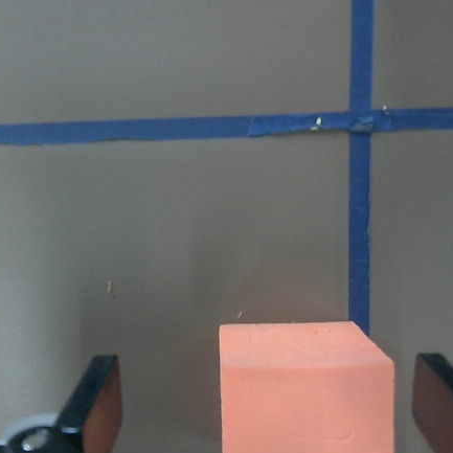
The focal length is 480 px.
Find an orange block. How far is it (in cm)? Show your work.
Position in the image: (309, 387)
Opposite edges: (222, 414), (392, 411)
Size in pixels = √((392 − 222)² + (414 − 411)²) = 170 px
True size ≈ 5.3 cm
Distance = focal length × true size / size in pixels = 480 × 5.3 / 170 = 15.0 cm
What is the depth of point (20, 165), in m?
0.208
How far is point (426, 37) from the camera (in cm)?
21.0
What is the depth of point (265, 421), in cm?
15.1
